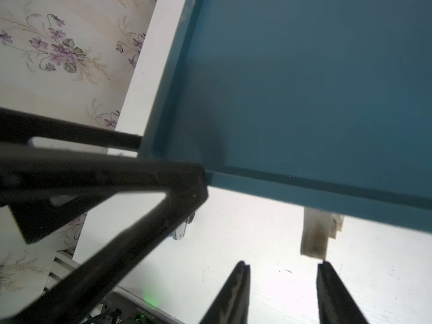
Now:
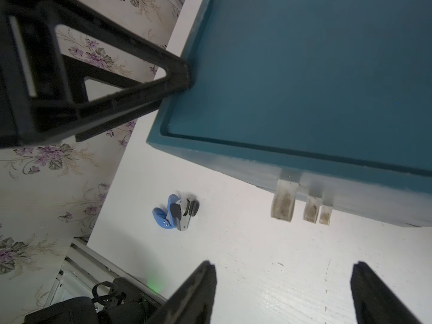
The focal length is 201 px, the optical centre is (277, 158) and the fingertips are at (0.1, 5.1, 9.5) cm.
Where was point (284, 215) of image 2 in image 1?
[318, 253]
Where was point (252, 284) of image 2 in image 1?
[259, 293]
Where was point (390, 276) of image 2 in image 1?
[405, 278]
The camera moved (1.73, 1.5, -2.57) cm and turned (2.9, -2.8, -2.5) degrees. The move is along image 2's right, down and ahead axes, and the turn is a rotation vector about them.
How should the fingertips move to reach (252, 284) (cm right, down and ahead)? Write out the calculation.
In image 1: (259, 293)
Lens distortion: small
Corrected for the turn = (259, 293) rotated by (-2.9, 2.8, 2.5) degrees = (262, 307)
Shift in y = 307 - 284 = 23 px
Pixels from centre = 307 - 158 = 149 px
Depth = (focal length * move down - pixels from centre * move ahead) / shift = (201 * 1.5 - 149 * (-2.57)) / 23 = (301.5 - (-382.93)) / 23 = 684.43 / 23 = 29.8 cm
Right of the camera ~ -3.8 cm
Down from the camera ~ 17.4 cm
From the fingertips = (right, down, depth) - fingertips = (-3.8, 17.4, 29.8) - (0.1, 5.1, 9.5) = (-3.9, 12.3, 20.3) cm
Would closing now pinch that exact spot? no
